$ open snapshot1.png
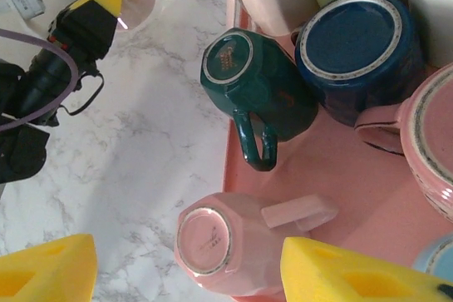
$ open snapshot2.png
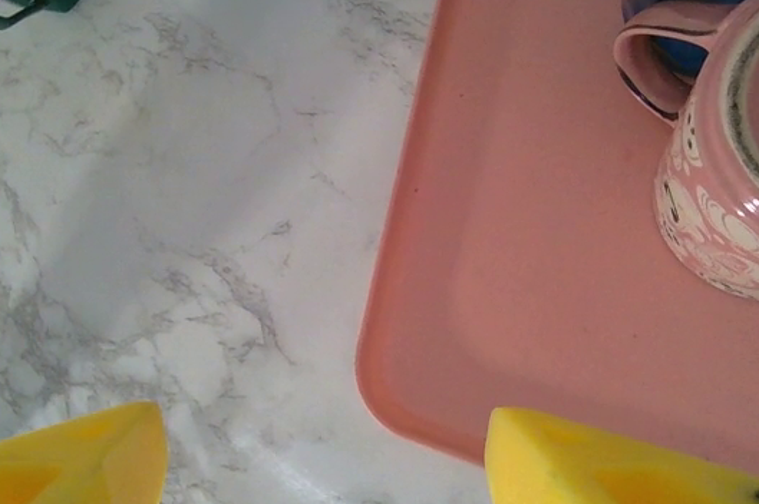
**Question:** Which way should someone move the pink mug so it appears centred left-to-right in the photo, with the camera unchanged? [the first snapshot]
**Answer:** left

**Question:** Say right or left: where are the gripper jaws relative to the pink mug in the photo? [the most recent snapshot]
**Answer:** left

